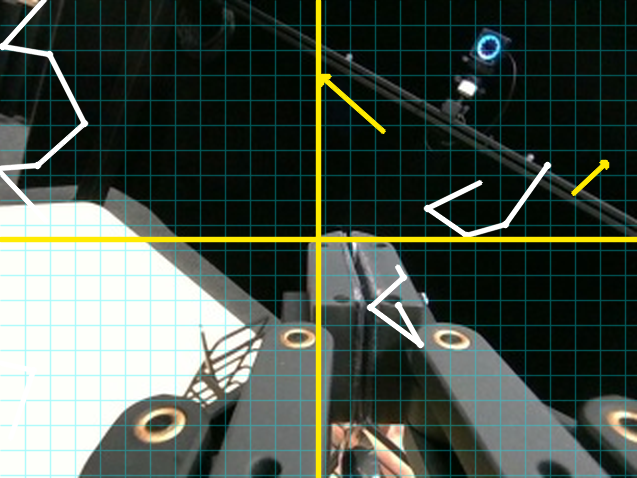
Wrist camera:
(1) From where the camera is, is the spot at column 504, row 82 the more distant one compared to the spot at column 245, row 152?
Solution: No
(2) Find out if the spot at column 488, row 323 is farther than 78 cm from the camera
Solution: Yes
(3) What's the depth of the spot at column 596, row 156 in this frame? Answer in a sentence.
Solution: From where the picture was taken, the spot at column 596, row 156 is about 105.8 cm away.
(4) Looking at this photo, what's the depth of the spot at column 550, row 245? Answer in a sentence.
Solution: The camera sees the spot at column 550, row 245 at a depth of 112.3 cm.
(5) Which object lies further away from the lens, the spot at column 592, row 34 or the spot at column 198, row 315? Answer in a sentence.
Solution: Of the two, the spot at column 592, row 34 and the spot at column 198, row 315, the farther is the spot at column 592, row 34.
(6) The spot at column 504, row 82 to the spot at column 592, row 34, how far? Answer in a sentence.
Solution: From the spot at column 504, row 82 to the spot at column 592, row 34 it is 20.6 cm.
